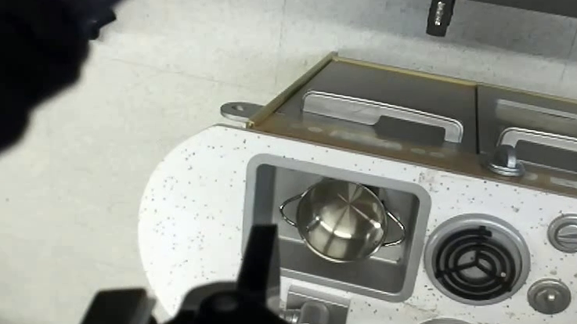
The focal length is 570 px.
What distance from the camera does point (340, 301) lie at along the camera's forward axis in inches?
33.56

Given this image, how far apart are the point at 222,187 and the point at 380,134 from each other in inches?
9.40

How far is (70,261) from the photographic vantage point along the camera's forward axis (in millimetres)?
1721

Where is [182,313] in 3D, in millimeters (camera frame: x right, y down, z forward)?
(-22, 31, 120)

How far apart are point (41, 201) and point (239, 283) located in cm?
167.0

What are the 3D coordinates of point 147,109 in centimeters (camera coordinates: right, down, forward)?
(-33.9, -12.6, 143.4)

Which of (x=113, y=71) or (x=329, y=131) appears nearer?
(x=329, y=131)

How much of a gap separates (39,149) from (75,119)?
0.162 meters

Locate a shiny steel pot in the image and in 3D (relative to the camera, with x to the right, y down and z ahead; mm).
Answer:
(341, 219), at (77, 83, 820)

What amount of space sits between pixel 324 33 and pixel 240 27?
0.189m

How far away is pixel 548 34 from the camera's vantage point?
3.727 ft

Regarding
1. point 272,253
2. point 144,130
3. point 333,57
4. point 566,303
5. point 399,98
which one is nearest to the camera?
point 272,253

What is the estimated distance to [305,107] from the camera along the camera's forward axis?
2.918 feet

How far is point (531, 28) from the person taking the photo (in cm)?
114.2

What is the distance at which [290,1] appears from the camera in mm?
1239

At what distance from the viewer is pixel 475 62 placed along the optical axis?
1.194 meters

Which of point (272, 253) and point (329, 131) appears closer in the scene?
point (272, 253)

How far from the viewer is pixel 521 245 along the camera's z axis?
712 millimetres
